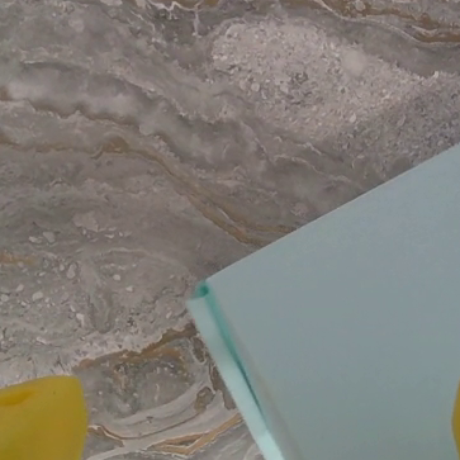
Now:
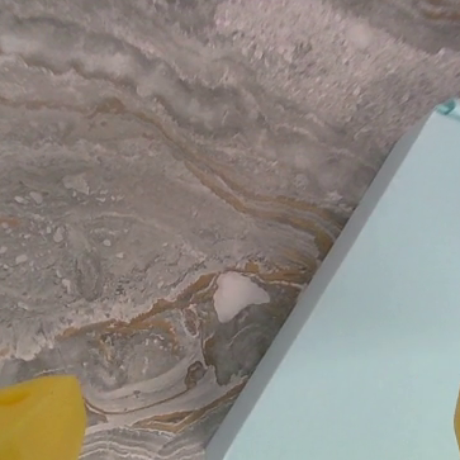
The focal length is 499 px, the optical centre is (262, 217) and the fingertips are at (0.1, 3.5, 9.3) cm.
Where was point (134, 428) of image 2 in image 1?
[149, 452]
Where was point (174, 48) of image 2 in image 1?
[173, 86]
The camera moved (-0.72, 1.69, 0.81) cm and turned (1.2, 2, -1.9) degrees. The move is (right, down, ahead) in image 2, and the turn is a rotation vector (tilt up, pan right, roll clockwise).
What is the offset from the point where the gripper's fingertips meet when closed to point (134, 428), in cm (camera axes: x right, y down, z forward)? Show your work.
Same point in image 1: (149, 452)
Lens distortion: small
Without the rotation = (149, 452) rotated by (-1.2, -2, 1.9) degrees = (121, 463)
Disparity in y = 463 - 428 = 35 px
Pixels from centre = 463 - 217 = 246 px
Depth = (focal length * move down - pixels from centre * move ahead) / disparity = (499 * 1.69 - 246 * 0.81) / 35 = (843.31 - 199.26) / 35 = 644.05 / 35 = 18.4 cm
Right of the camera = (x - centre x) * depth / focal length = (134 - 262) * 18.4 / 499 = -4.7 cm
Down from the camera = (y - centre y) * depth / focal length = (428 - 217) * 18.4 / 499 = 7.8 cm
Offset = (right, down, depth) - fingertips = (-4.7, 7.8, 18.4) - (0.1, 3.5, 9.3) = (-4.8, 4.3, 9.1) cm
Would the fingertips close on that exact spot? no
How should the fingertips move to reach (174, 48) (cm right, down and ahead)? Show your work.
Same point in image 1: (173, 86)
Lens distortion: small
Without the rotation = (173, 86) rotated by (-1.2, -2, 1.9) degrees = (160, 93)
Disparity in y = 93 - 48 = 45 px
Pixels from centre = 93 - 217 = -124 px
Depth = (focal length * move down - pixels from centre * move ahead) / disparity = (499 * 1.69 - (-124) * 0.81) / 45 = (843.31 - (-100.44)) / 45 = 943.75 / 45 = 21.0 cm
Right of the camera = (x - centre x) * depth / focal length = (174 - 262) * 21.0 / 499 = -3.7 cm
Down from the camera = (y - centre y) * depth / focal length = (48 - 217) * 21.0 / 499 = -7.1 cm
Offset = (right, down, depth) - fingertips = (-3.7, -7.1, 21.0) - (0.1, 3.5, 9.3) = (-3.8, -10.6, 11.7) cm
Would the fingertips close on that exact spot? no
